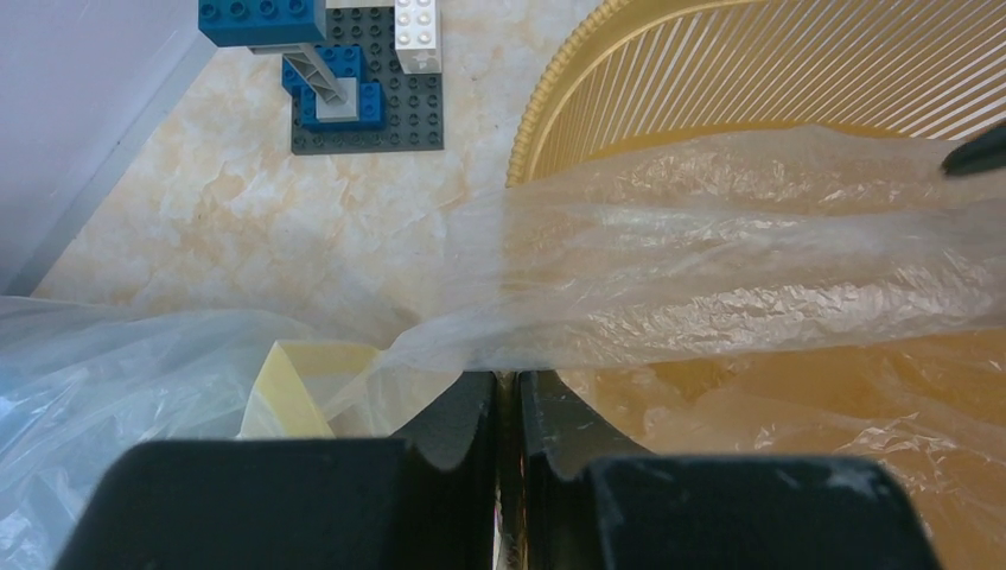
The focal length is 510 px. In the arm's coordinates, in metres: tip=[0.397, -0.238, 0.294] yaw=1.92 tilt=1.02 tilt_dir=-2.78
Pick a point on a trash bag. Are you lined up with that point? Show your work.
Trash bag: pixel (712, 273)
Spot straight below the gripper: (521, 359)
Offset right in the image ≈ 0.047 m
Offset up in the image ≈ 0.017 m
Image right, in the arm's axes = (cos(yaw), sin(yaw)) = (cos(1.92), sin(1.92)) = (-0.342, 0.940)
Image up, in the arm's axes = (-sin(yaw), cos(yaw)) = (-0.940, -0.342)
Move = offset right × image right + offset up × image up = 0.047 × (-0.342, 0.940) + 0.017 × (-0.940, -0.342) = (-0.032, 0.038) m
Target = tip + move = (0.397, -0.238) + (-0.032, 0.038) = (0.365, -0.200) m
Distance to move = √((-0.032)² + 0.038²) = 0.050 m
Lined up (within 0.02 m)? 0.050 ≥ 0.02, so no
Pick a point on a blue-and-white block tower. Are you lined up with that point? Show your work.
Blue-and-white block tower: pixel (345, 71)
Spot straight below the gripper: (521, 359)
Offset right in the image ≈ -0.140 m
Offset up in the image ≈ 0.229 m
Image right, in the arm's axes = (cos(yaw), sin(yaw)) = (cos(1.92), sin(1.92)) = (-0.342, 0.940)
Image up, in the arm's axes = (-sin(yaw), cos(yaw)) = (-0.940, -0.342)
Move = offset right × image right + offset up × image up = -0.140 × (-0.342, 0.940) + 0.229 × (-0.940, -0.342) = (-0.167, -0.210) m
Target = tip + move = (0.397, -0.238) + (-0.167, -0.210) = (0.230, -0.448) m
Distance to move = √((-0.167)² + (-0.210)²) = 0.268 m
Lined up (within 0.02 m)? 0.268 ≥ 0.02, so no
